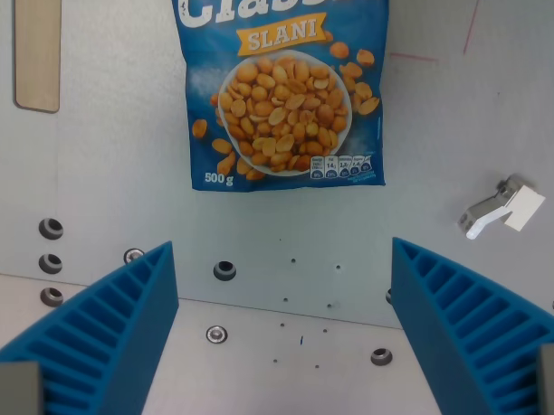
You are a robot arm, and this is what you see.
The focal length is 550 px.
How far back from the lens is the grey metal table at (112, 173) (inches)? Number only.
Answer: 15.9
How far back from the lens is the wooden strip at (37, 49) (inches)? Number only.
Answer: 14.7
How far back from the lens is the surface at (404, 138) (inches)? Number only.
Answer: 15.6
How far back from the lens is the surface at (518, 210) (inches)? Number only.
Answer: 15.7
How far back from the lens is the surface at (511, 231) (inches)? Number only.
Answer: 16.7
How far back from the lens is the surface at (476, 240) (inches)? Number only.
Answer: 16.9
